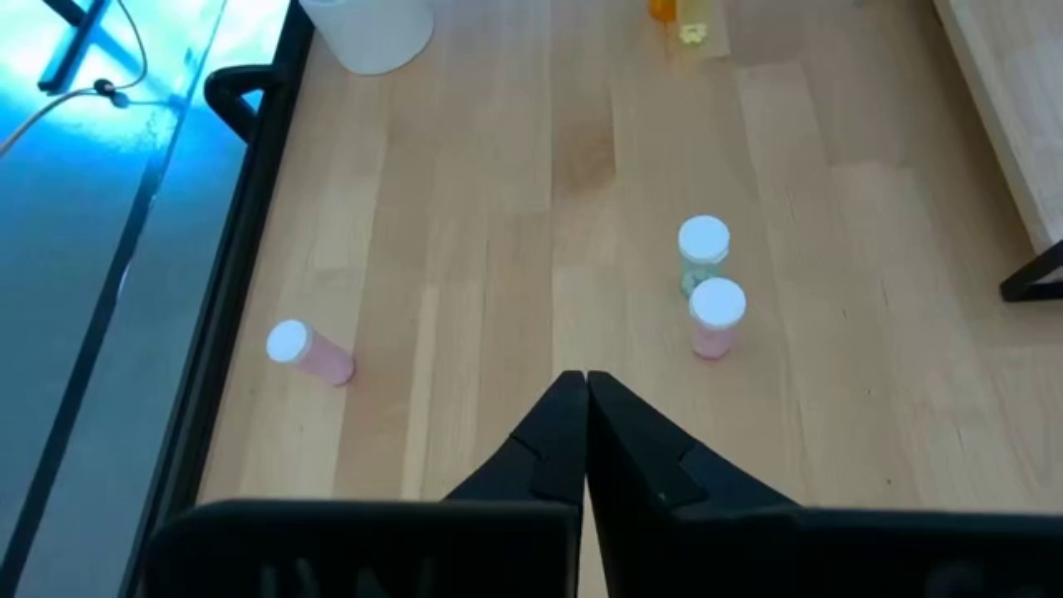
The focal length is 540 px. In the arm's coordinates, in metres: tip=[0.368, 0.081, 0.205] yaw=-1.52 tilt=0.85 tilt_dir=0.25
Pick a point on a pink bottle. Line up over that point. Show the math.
Pink bottle: at (296, 348)
Going straight down, the gripper lands at: (640, 515)
Error right in the picture ≈ -0.187 m
Error up in the picture ≈ 0.088 m
Picture right, in the arm's axes = (cos(yaw), sin(yaw)) = (cos(-1.52), sin(-1.52)) = (0.051, -0.999)
Picture up, in the arm's axes = (-sin(yaw), cos(yaw)) = (0.999, 0.051)
Move = error right × picture right + error up × picture up = -0.187 × (0.051, -0.999) + 0.088 × (0.999, 0.051) = (0.078, 0.191) m
Target = tip + move = (0.368, 0.081) + (0.078, 0.191) = (0.446, 0.272) m
Distance to move = √(0.078² + 0.191²) = 0.206 m
Already lined up (within 0.02 m)? 0.206 ≥ 0.02, so no
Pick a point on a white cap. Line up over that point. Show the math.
White cap: at (718, 299)
Going straight down, the gripper lands at: (640, 515)
Error right in the picture ≈ 0.050 m
Error up in the picture ≈ 0.094 m
Picture right, in the arm's axes = (cos(yaw), sin(yaw)) = (cos(-1.52), sin(-1.52)) = (0.051, -0.999)
Picture up, in the arm's axes = (-sin(yaw), cos(yaw)) = (0.999, 0.051)
Move = error right × picture right + error up × picture up = 0.050 × (0.051, -0.999) + 0.094 × (0.999, 0.051) = (0.096, -0.045) m
Target = tip + move = (0.368, 0.081) + (0.096, -0.045) = (0.464, 0.036) m
Distance to move = √(0.096² + (-0.045)²) = 0.106 m
Already lined up (within 0.02 m)? 0.106 ≥ 0.02, so no
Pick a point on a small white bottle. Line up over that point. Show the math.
Small white bottle: at (703, 231)
Going straight down, the gripper lands at: (640, 515)
Error right in the picture ≈ 0.048 m
Error up in the picture ≈ 0.133 m
Picture right, in the arm's axes = (cos(yaw), sin(yaw)) = (cos(-1.52), sin(-1.52)) = (0.051, -0.999)
Picture up, in the arm's axes = (-sin(yaw), cos(yaw)) = (0.999, 0.051)
Move = error right × picture right + error up × picture up = 0.048 × (0.051, -0.999) + 0.133 × (0.999, 0.051) = (0.135, -0.041) m
Target = tip + move = (0.368, 0.081) + (0.135, -0.041) = (0.503, 0.040) m
Distance to move = √(0.135² + (-0.041)²) = 0.141 m
Already lined up (within 0.02 m)? 0.141 ≥ 0.02, so no
